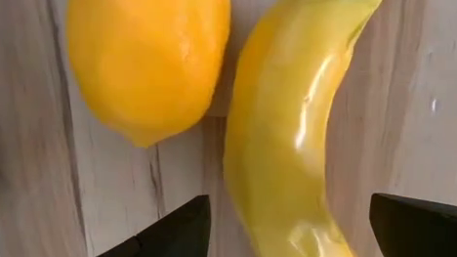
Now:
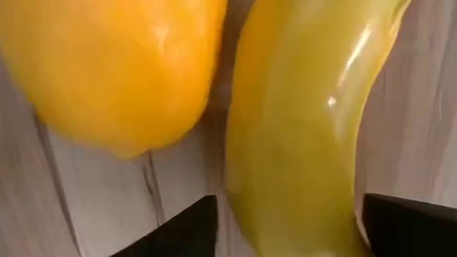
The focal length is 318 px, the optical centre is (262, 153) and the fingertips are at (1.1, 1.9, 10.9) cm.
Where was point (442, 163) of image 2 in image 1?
[395, 162]
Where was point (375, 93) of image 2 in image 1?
[340, 107]
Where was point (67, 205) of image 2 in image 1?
[80, 196]
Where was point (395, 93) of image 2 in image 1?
[355, 107]
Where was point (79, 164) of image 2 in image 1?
[96, 156]
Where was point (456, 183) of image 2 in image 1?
[407, 178]
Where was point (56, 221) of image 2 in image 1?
[68, 211]
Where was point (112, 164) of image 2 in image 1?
[125, 157]
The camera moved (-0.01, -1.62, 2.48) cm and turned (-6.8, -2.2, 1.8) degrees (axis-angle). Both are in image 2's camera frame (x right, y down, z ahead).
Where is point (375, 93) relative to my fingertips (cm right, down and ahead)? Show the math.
Match in image 1: (340, 107)
Lens distortion: small
With the camera's turn undone = (340, 107) rotated by (6.8, 2.2, -1.8) degrees = (353, 64)
Shift in y = 64 - 93 = -29 px
Pixels from centre = 64 - 153 = -89 px
Depth = (focal length × move down - pixels from centre × move ahead) / shift = (318 × (-1.62) - (-89) × 2.48) / (-29) = (-515.16 - (-220.72)) / (-29) = -294.44 / (-29) = 10.2 cm
Right of the camera = (x - centre x) × depth / focal length = (375 - 262) × 10.2 / 318 = 3.6 cm
Down from the camera = (y - centre y) × depth / focal length = (93 - 153) × 10.2 / 318 = -1.9 cm
Offset = (right, down, depth) - fingertips = (3.6, -1.9, 10.2) - (1.1, 1.9, 10.9) = (2.5, -3.8, -0.7) cm
Is that point where the fingertips would close? no
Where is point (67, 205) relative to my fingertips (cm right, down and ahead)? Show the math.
Match in image 1: (80, 196)
Lens distortion: small
With the camera's turn undone = (80, 196) rotated by (6.8, 2.2, -1.8) degrees = (98, 163)
Shift in y = 163 - 205 = -42 px
Pixels from centre = 163 - 153 = 10 px
Depth = (focal length × move down - pixels from centre × move ahead) / shift = (318 × (-1.62) - 10 × 2.48) / (-42) = (-515.16 - 24.8) / (-42) = -539.96 / (-42) = 12.9 cm
Right of the camera = (x - centre x) × depth / focal length = (67 - 262) × 12.9 / 318 = -7.9 cm
Down from the camera = (y - centre y) × depth / focal length = (205 - 153) × 12.9 / 318 = 2.1 cm
Offset = (right, down, depth) - fingertips = (-7.9, 2.1, 12.9) - (1.1, 1.9, 10.9) = (-9.0, 0.2, 2.0) cm
Is that point where the fingertips would close? no
